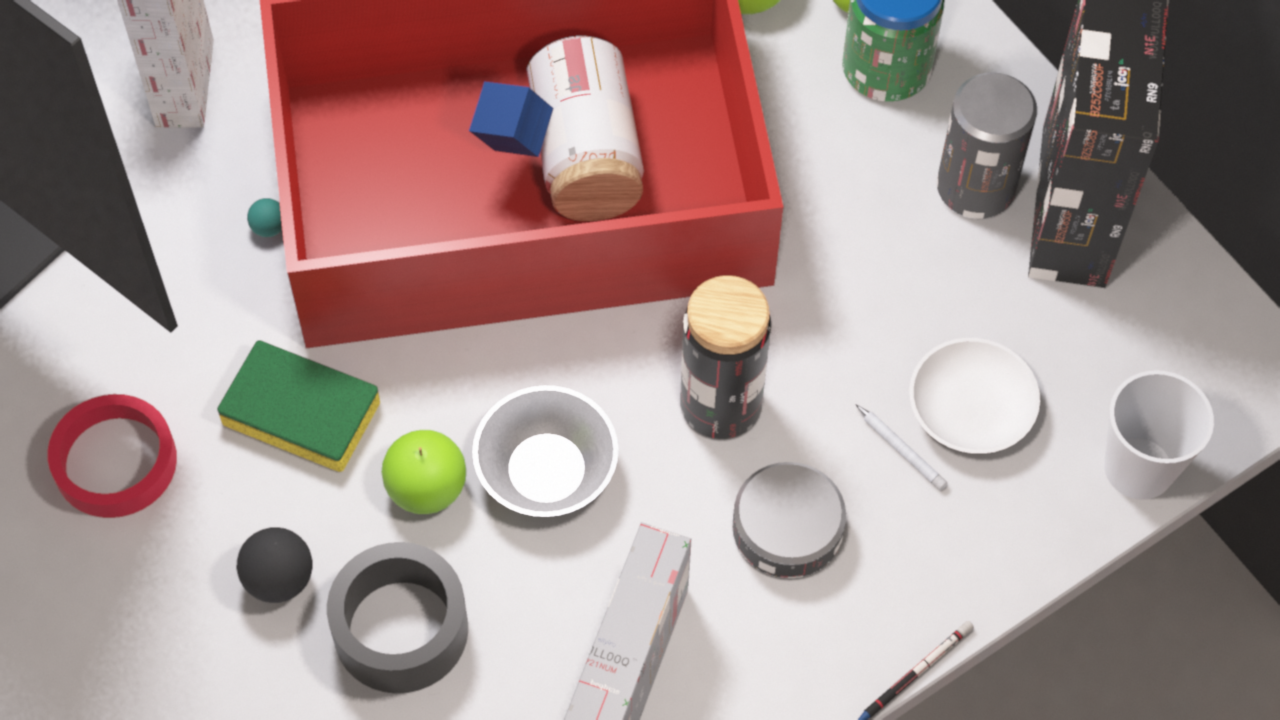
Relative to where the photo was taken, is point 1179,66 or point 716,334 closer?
point 716,334

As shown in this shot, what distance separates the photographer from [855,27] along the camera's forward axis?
1940 millimetres

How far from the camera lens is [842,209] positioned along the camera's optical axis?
1.953 meters

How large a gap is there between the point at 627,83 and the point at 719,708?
56.1 centimetres

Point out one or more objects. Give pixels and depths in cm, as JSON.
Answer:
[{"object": "cube", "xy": [511, 119], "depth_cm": 187.0}, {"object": "cup", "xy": [1156, 431], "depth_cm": 183.7}]

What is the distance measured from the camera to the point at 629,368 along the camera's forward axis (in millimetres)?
1881

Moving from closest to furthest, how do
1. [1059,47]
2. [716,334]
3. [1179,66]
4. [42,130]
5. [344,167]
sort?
[42,130] < [716,334] < [344,167] < [1179,66] < [1059,47]

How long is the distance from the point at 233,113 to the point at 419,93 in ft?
0.515

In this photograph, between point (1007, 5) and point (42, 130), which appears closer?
point (42, 130)

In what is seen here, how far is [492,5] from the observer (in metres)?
1.947

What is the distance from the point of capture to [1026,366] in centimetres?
185.8

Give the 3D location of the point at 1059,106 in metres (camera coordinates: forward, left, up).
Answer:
(1.864, -0.330, 0.200)

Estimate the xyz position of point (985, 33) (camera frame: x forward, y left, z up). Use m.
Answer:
(2.038, -0.297, 0.281)

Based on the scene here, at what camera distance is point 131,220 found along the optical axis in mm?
1616

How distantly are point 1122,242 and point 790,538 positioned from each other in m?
0.400

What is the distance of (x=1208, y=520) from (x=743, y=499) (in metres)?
0.908

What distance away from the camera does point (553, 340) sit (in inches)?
74.49

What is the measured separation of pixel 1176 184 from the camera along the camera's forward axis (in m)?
2.224
